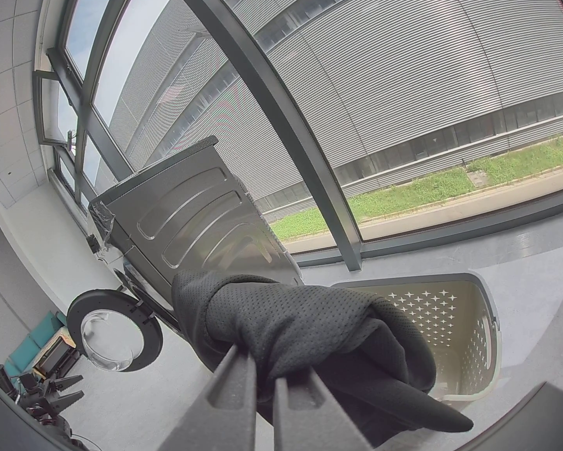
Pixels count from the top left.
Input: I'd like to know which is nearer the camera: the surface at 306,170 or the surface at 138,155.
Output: the surface at 306,170
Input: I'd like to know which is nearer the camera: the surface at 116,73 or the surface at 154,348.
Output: the surface at 154,348
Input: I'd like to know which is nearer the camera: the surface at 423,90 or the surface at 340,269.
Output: the surface at 423,90
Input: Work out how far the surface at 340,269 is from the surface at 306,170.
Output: 56.6 centimetres
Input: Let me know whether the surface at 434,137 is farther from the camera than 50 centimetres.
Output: yes
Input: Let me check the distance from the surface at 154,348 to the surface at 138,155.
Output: 144.8 centimetres
